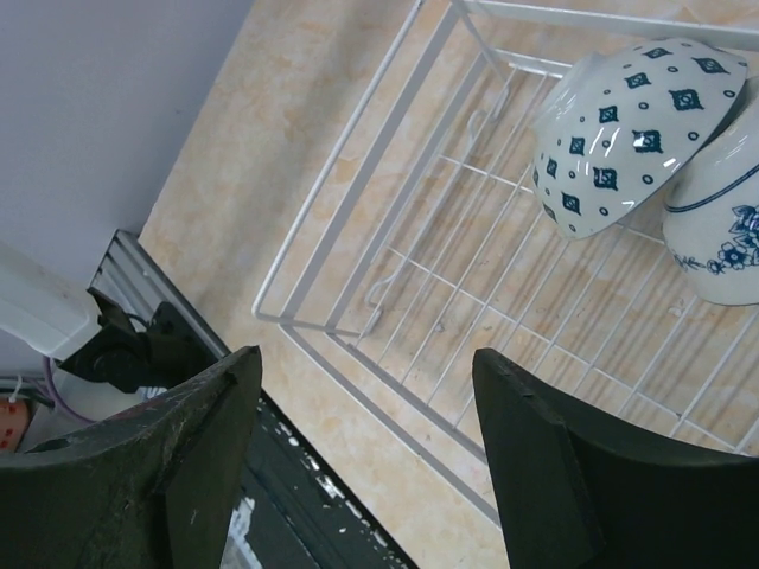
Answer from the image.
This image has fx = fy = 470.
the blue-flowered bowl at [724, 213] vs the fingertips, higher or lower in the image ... higher
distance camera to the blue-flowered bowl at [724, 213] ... 0.188 m
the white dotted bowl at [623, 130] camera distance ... 0.206 m
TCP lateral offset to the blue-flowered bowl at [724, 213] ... right: 0.145 m
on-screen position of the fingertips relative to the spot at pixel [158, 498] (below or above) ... above
